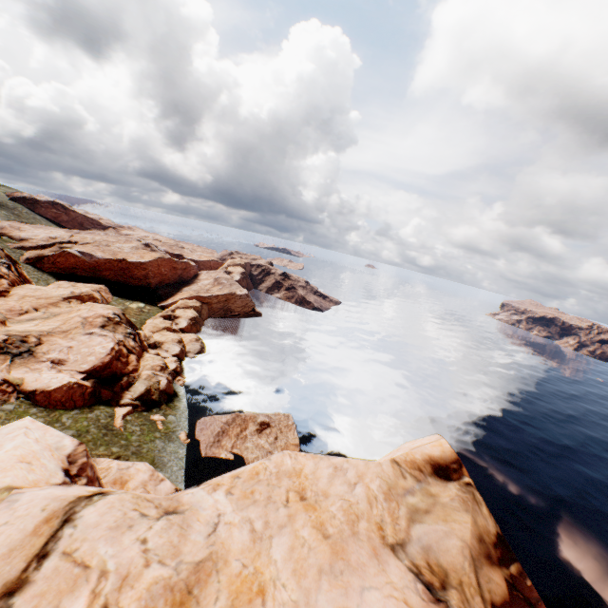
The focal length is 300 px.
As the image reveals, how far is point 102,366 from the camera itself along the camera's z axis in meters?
37.2

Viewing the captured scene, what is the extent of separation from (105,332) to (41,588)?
42.6 meters

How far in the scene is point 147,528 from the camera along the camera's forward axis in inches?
301

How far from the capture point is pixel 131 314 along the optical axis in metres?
62.8

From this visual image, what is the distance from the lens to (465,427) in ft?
182

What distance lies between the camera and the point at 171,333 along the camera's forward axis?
57.2 meters

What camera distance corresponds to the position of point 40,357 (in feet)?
118

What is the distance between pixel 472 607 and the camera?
28.0ft

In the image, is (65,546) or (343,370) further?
(343,370)

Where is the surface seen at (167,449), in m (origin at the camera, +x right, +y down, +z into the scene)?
(-15.47, 16.55, 34.50)

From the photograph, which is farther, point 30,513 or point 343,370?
point 343,370

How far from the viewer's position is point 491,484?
42.4 m

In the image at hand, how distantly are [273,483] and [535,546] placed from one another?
4144 cm

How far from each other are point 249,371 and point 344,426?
20.1 m

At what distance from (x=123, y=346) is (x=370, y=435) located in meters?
38.4

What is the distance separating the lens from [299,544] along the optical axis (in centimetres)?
873

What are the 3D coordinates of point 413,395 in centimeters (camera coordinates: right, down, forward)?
(2280, 1905, 6316)

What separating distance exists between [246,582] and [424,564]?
551cm

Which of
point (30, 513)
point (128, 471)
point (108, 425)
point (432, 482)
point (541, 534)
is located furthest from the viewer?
point (541, 534)

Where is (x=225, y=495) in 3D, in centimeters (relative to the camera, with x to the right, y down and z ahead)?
(-256, 626, 994)

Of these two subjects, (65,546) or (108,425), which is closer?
(65,546)

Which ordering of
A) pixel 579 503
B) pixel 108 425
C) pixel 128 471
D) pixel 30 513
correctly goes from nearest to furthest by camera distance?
1. pixel 30 513
2. pixel 128 471
3. pixel 108 425
4. pixel 579 503

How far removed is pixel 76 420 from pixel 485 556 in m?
37.3
